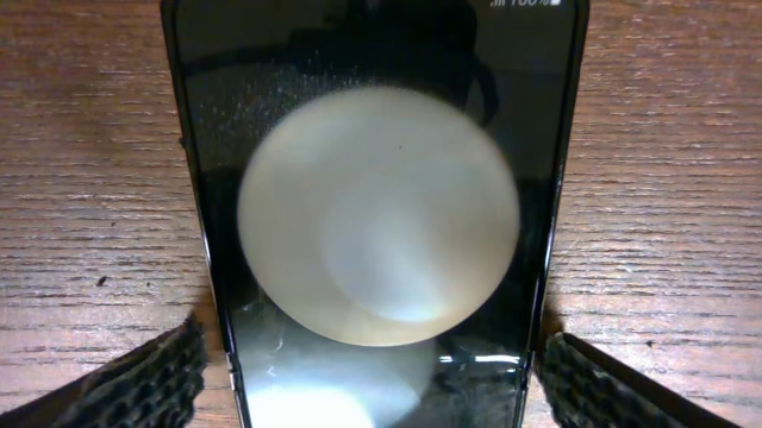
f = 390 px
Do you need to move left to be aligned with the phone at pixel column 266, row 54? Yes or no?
yes

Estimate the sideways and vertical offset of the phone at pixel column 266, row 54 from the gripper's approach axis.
left by 2.1 cm, up by 6.8 cm

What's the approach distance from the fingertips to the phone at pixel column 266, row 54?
about 0.7 cm

